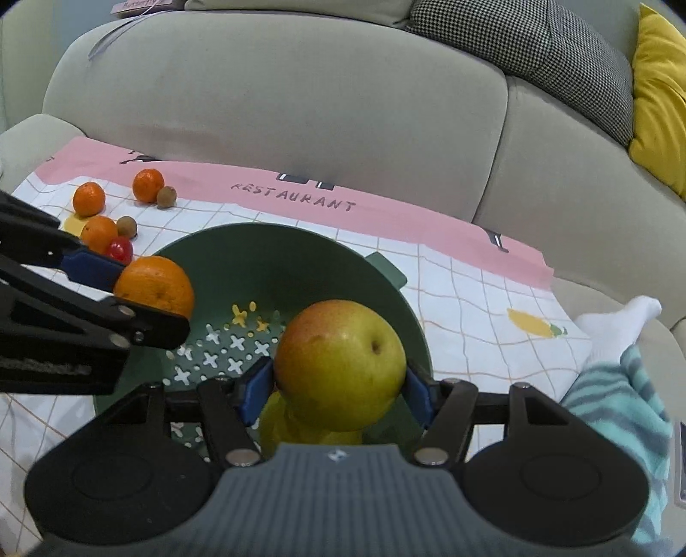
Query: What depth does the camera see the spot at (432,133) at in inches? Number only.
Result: 16.8
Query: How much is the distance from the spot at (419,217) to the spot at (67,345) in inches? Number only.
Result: 16.7
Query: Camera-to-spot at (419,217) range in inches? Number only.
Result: 16.9
